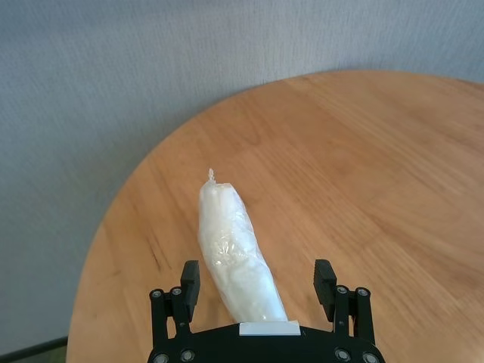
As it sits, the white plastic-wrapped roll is 0.049m tall.
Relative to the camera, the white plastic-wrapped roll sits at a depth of 0.208m.
